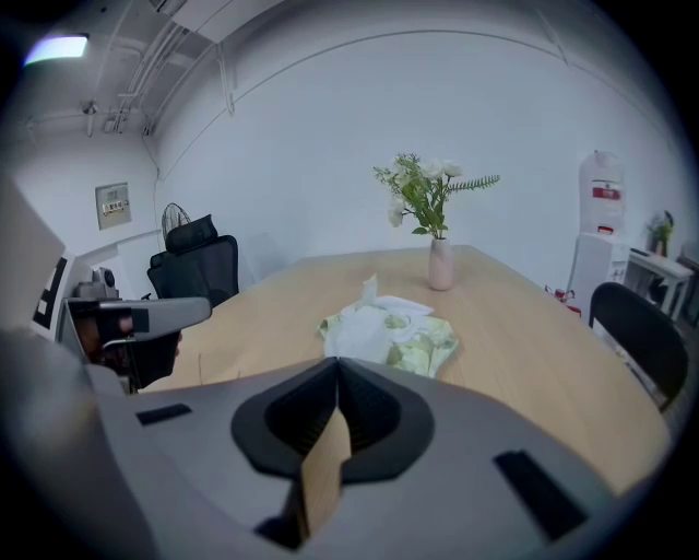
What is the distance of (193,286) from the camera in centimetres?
76.0

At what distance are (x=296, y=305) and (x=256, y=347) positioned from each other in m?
0.164

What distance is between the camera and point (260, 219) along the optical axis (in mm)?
1079

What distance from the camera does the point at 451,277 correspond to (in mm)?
356

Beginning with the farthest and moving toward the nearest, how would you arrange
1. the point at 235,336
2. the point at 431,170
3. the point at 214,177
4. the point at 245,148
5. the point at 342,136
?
1. the point at 214,177
2. the point at 245,148
3. the point at 342,136
4. the point at 235,336
5. the point at 431,170

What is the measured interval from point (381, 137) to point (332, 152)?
0.910 ft

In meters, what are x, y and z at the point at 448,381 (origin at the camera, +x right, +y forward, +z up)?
(0.130, 0.165, -0.126)

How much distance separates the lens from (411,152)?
673mm

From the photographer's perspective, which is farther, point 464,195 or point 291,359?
point 464,195

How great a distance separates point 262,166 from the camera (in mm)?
929

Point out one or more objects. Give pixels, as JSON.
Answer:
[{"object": "wall sign", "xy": [113, 205]}, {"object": "water dispenser", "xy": [600, 198]}]

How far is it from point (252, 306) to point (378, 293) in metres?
0.376

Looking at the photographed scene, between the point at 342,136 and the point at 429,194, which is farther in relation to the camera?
the point at 342,136

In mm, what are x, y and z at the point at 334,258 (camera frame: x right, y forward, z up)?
(-47, 879, 111)

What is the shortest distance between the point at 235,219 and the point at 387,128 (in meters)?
1.240

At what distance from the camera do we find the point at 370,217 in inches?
33.61

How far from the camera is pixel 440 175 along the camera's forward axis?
8.57 inches

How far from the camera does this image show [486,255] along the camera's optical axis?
538 millimetres
